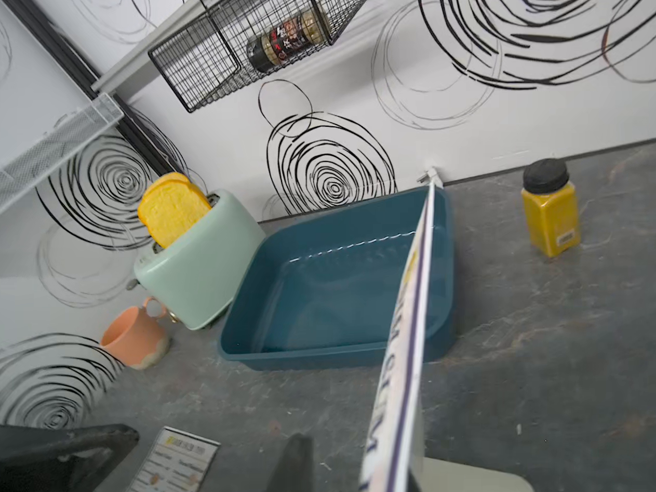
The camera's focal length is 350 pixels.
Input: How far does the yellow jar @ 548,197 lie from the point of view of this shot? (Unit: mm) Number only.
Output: 378
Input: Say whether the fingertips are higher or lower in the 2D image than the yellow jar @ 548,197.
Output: lower
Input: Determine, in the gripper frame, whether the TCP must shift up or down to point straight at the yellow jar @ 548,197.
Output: down
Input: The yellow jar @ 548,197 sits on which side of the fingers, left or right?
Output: right
